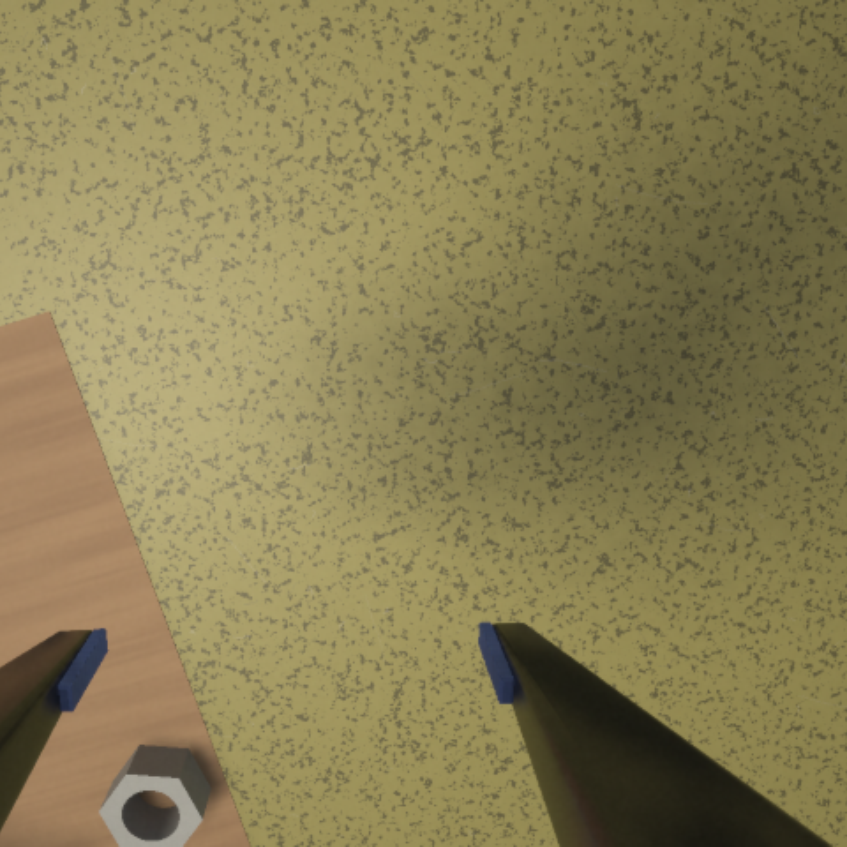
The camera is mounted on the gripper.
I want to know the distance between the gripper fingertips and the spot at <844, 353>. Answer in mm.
About 218 millimeters.
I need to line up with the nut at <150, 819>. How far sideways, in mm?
62 millimeters left.
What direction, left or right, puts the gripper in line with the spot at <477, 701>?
Right.
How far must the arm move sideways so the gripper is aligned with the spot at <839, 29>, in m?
0.164 meters right.
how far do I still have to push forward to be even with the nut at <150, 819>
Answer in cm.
About 10.8 centimeters.
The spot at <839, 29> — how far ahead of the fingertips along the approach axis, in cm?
About 12.2 centimeters.
